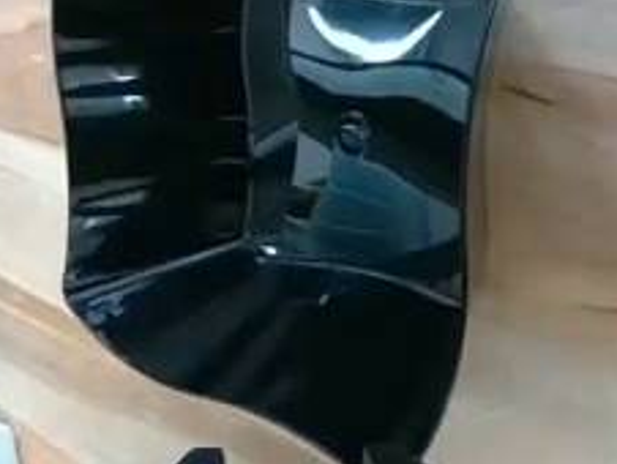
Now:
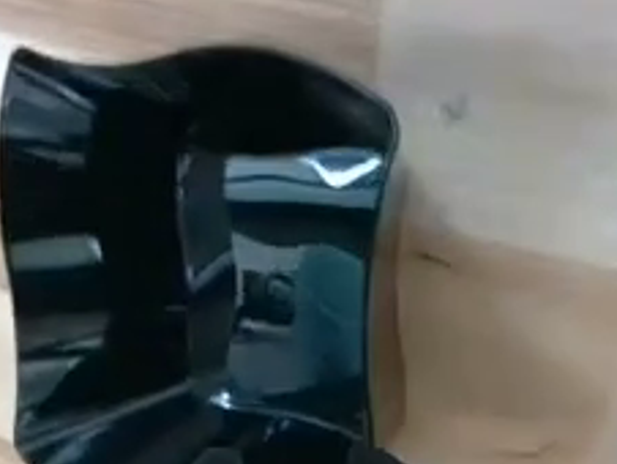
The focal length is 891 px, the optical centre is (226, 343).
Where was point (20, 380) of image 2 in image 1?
[70, 232]
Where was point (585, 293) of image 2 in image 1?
out of view
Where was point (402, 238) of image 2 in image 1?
[494, 70]
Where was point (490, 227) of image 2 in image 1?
[599, 57]
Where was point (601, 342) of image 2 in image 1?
out of view
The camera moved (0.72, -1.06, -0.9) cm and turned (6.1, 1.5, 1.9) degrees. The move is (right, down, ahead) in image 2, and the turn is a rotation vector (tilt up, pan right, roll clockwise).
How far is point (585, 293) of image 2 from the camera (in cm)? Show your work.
Match in image 1: out of view, so can't triangulate
Estimated depth ≈ 13.3 cm
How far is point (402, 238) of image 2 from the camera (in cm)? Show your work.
Match in image 1: (494, 70)
Lens distortion: small
Corrected for the turn = (494, 70) rotated by (-6.1, -1.5, -1.9) degrees = (455, 164)
Disparity in y = 164 - 238 = -74 px
Pixels from centre = 164 - 343 = -179 px
Depth = (focal length × move down - pixels from centre × move ahead) / disparity = (891 × (-1.06) - (-179) × (-0.9)) / (-74) = (-944.46 - 161.1) / (-74) = -1105.56 / (-74) = 14.9 cm
